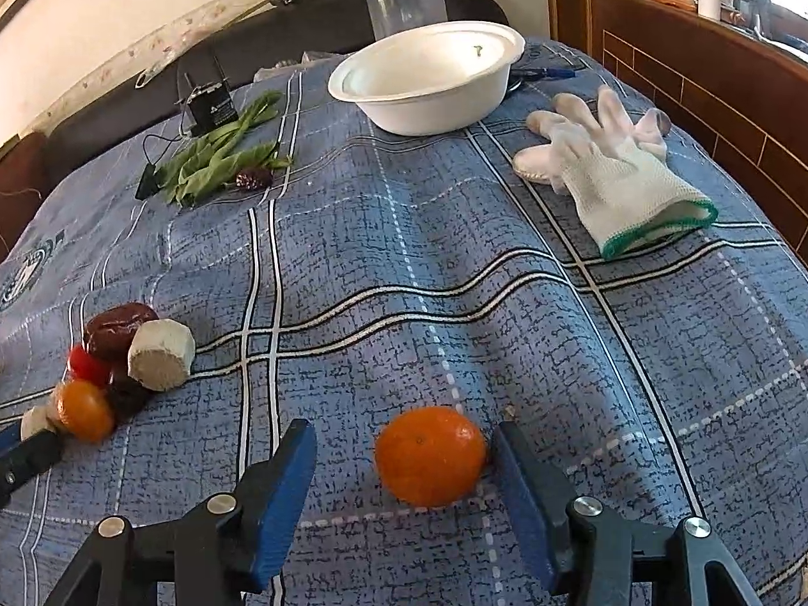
If the orange at (430, 454) were pushed straight away from the white glove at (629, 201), which way would it move from the camera's view, right or left? left
Someone behind the camera has a finger on the white glove. Should I tell them to slide it left or right to reach the orange at (430, 454)? left
With image rows numbered from the top starting at zero, is the row number of the white glove smaller than that of the orange at (430, 454)? yes
Sweeping a ruler's edge bottom-to-top across the picture, which object does it meet first, the orange at (430, 454) or the white glove? the orange
